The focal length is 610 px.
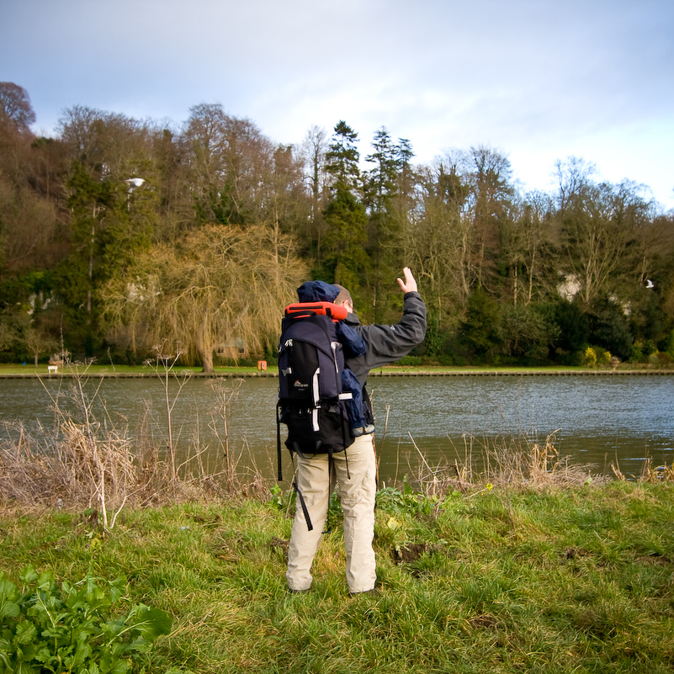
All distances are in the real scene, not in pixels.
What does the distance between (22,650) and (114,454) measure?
10.7ft

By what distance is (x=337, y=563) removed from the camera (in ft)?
10.6

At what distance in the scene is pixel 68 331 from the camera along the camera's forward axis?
32531 millimetres

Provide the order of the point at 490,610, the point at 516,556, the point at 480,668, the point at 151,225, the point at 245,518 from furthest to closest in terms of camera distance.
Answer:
the point at 151,225, the point at 245,518, the point at 516,556, the point at 490,610, the point at 480,668

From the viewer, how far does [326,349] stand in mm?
2717

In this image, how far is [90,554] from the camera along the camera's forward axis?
3281 millimetres

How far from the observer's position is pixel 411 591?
110 inches

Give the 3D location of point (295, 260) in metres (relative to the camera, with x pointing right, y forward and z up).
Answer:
(-1.99, 29.58, 3.69)

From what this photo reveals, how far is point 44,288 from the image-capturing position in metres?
33.8

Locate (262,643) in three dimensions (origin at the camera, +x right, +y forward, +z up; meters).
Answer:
(-0.29, 2.40, -1.20)

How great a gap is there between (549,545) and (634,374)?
30011 mm

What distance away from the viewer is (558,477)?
6.18m

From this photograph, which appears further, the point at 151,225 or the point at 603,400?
the point at 151,225

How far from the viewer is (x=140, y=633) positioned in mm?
2201

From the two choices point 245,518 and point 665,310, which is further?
point 665,310

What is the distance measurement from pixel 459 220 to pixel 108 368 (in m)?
20.4

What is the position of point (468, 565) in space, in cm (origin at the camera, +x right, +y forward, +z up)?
(68, 316, -118)

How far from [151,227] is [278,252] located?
6.86m

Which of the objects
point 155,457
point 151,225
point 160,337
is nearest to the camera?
point 155,457

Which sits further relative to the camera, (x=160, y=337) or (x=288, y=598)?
(x=160, y=337)

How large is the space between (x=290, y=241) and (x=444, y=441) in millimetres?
21446

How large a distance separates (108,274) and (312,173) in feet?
50.8

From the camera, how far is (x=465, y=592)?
9.23ft
